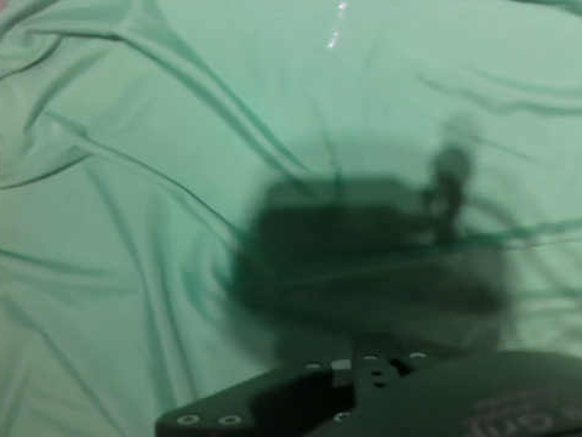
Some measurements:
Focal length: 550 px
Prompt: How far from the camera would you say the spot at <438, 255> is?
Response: Close to 17 inches.

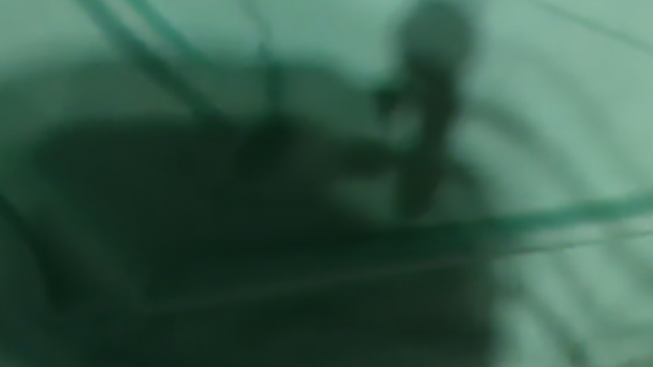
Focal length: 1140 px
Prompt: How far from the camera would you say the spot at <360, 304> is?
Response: Close to 17 inches.

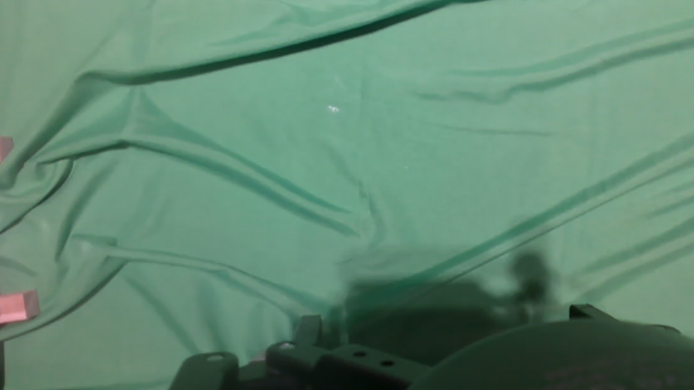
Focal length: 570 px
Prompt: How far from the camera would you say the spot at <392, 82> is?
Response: Close to 17 inches.

